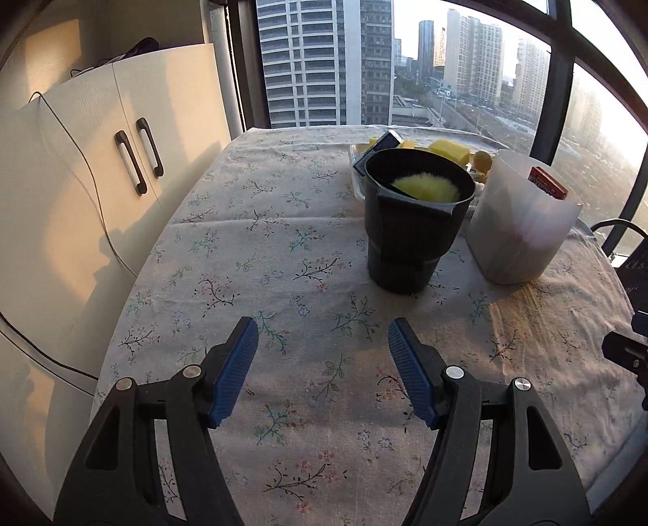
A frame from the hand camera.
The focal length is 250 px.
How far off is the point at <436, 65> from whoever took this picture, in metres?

0.620

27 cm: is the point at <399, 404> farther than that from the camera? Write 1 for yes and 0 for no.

0

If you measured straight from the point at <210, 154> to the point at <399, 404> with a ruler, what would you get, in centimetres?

69.5

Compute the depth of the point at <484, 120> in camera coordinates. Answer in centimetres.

71.6

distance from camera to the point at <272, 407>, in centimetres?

16.4

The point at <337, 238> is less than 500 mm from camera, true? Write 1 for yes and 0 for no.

1

